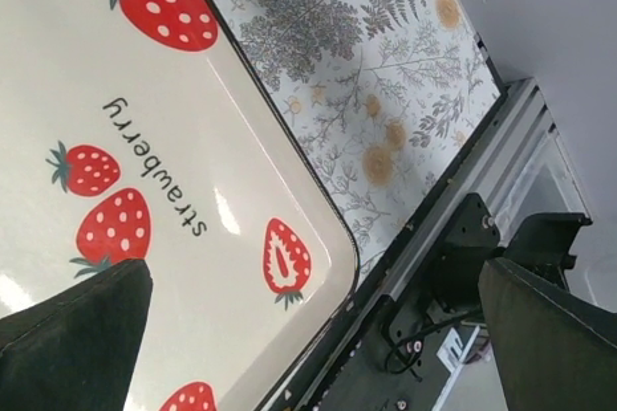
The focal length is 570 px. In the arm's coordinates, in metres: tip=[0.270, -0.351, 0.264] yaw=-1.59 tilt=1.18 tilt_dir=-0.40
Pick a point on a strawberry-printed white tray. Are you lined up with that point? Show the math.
Strawberry-printed white tray: at (24, 131)
Spot straight below the gripper: (42, 273)
Error right in the picture: about -0.017 m
Error up in the picture: about 0.082 m
Picture right, in the arm's axes = (cos(yaw), sin(yaw)) = (cos(-1.59), sin(-1.59)) = (-0.019, -1.000)
Picture up, in the arm's axes = (-sin(yaw), cos(yaw)) = (1.000, -0.019)
Move = error right * picture right + error up * picture up = -0.017 * (-0.019, -1.000) + 0.082 * (1.000, -0.019) = (0.082, 0.015) m
Target = tip + move = (0.270, -0.351) + (0.082, 0.015) = (0.352, -0.336) m
Length of the move = sqrt(0.082^2 + 0.015^2) = 0.083 m
Lined up (within 0.02 m)? 0.083 >= 0.02, so no
